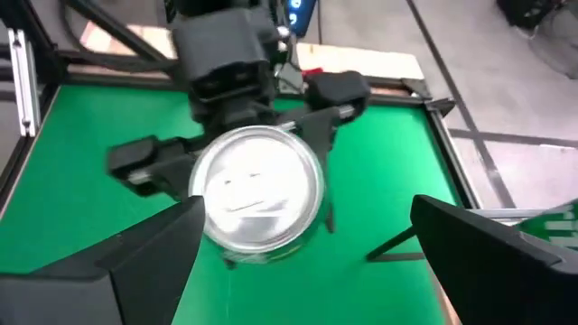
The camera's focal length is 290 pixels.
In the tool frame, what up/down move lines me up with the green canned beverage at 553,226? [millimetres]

90 down

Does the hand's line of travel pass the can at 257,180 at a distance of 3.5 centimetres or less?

Yes.

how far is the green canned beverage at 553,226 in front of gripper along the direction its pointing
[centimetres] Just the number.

12.6

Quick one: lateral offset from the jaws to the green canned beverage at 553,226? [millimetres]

227 right

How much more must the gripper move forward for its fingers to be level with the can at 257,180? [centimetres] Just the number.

1.9

